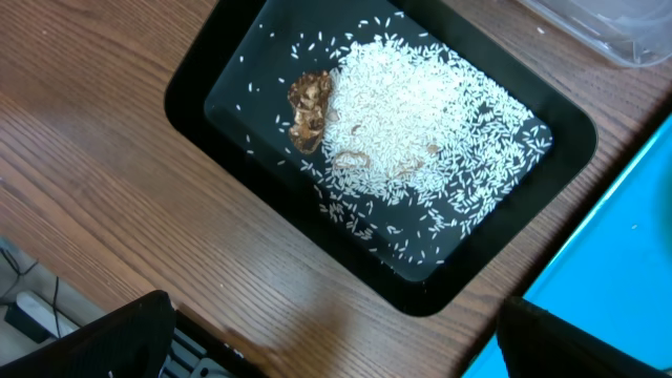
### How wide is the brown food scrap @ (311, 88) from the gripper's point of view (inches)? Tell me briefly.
About 1.0 inches, judging by the image.

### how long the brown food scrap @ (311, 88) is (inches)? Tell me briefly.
It comes to about 2.3 inches.

